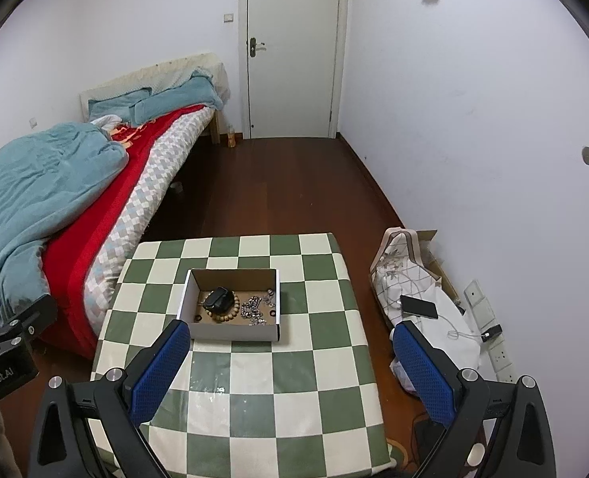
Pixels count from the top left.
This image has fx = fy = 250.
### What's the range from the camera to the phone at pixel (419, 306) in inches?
30.0 in.

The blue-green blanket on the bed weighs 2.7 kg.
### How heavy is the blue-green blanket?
The blue-green blanket weighs 2.7 kg.

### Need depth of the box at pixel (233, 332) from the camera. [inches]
15.7 in.

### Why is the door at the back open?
It isn't; the door is closed.

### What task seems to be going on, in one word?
Sorting

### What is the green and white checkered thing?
A tablecloth

